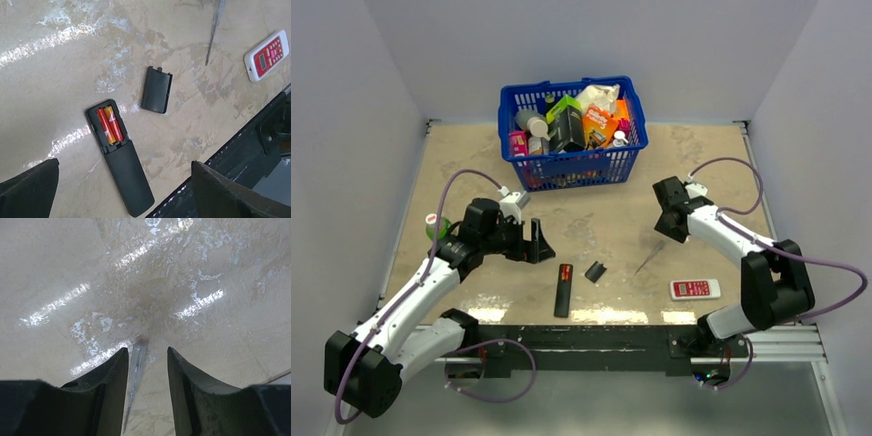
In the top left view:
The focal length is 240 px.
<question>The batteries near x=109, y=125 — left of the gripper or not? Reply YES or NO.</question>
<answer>YES</answer>
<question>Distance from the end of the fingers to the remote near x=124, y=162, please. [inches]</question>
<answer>5.5 in</answer>
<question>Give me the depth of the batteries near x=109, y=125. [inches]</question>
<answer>10.7 in</answer>
